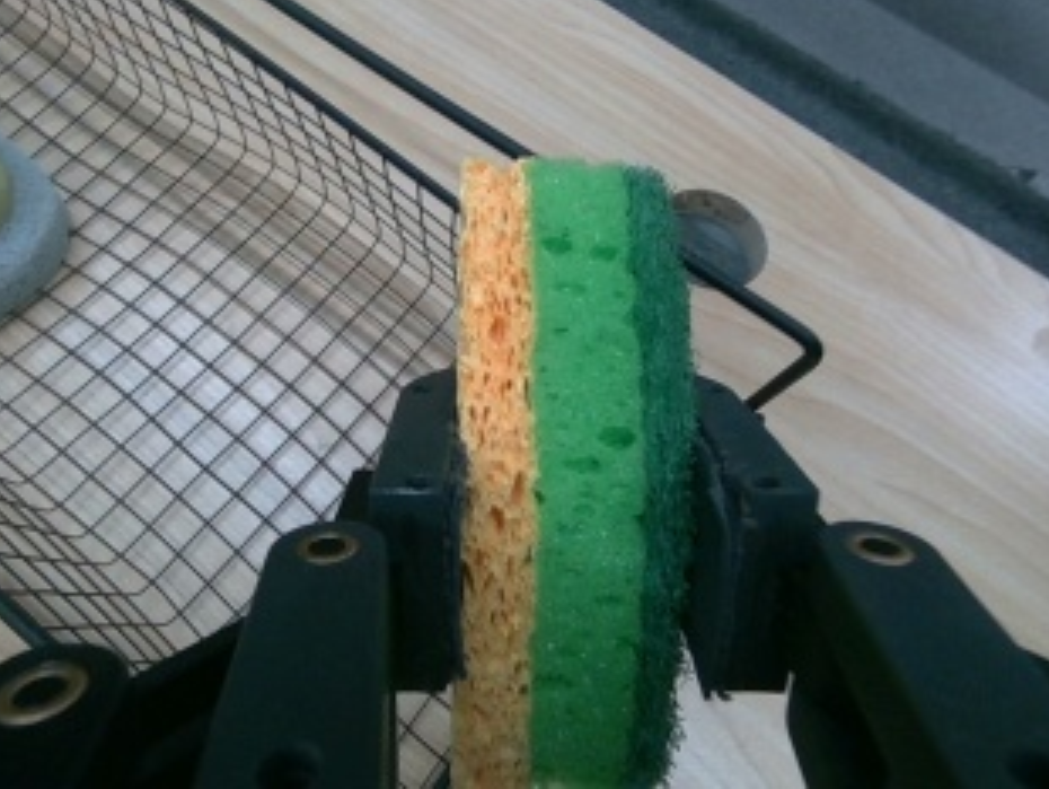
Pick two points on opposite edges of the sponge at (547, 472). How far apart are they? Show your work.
Actual span ≈ 2.4 cm
Edges: (470, 471), (684, 474)
Apparent span = √((684 - 470)² + (474 - 471)²) = 214 px
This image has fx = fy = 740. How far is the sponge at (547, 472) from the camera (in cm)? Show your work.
Distance from the camera = focal length × actual span / apparent span = 740 × 2.4 / 214 = 8.3 cm
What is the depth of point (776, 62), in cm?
111.8
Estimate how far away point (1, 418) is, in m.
0.24
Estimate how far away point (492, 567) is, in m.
0.08
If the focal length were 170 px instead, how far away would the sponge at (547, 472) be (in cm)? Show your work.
Distance from the camera = focal length × actual span / apparent span = 170 × 2.4 / 214 = 1.9 cm
